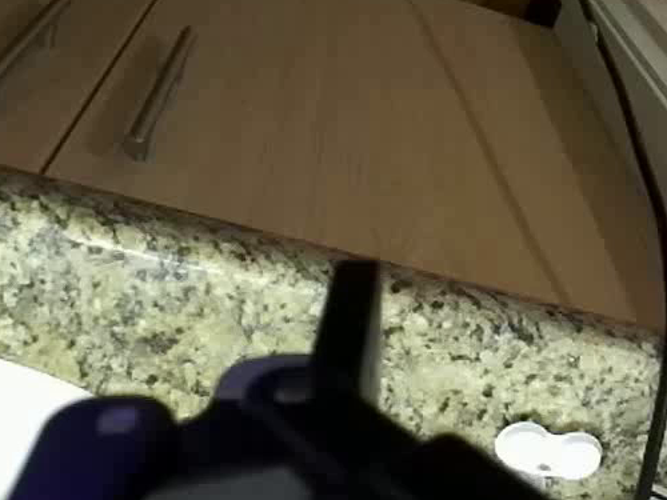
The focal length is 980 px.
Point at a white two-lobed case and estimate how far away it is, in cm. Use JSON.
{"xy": [548, 452], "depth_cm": 57.3}
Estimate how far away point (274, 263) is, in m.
0.51
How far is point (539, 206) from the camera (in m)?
0.72
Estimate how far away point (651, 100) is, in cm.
83.3
